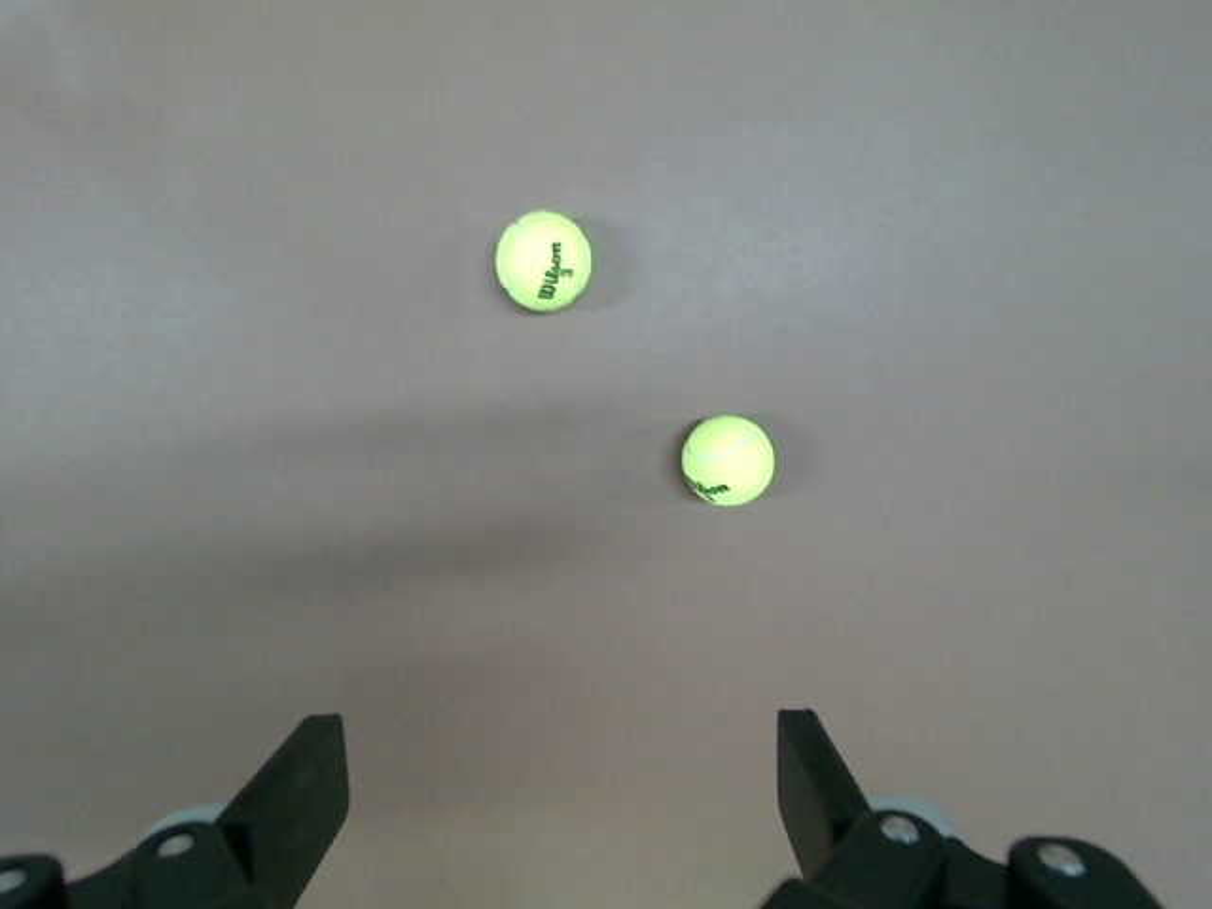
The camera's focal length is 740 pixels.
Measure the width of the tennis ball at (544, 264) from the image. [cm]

6.5

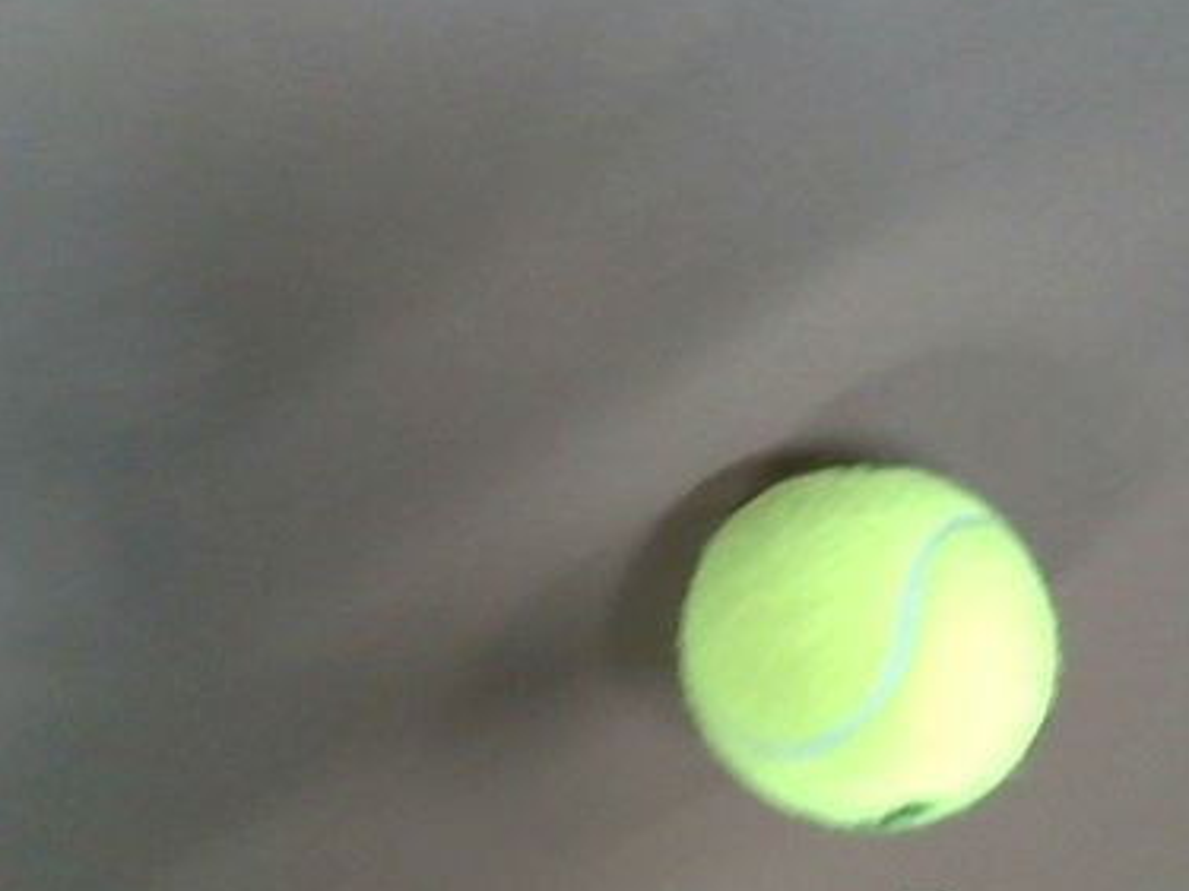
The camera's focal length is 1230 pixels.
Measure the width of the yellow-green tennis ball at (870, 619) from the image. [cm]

6.7

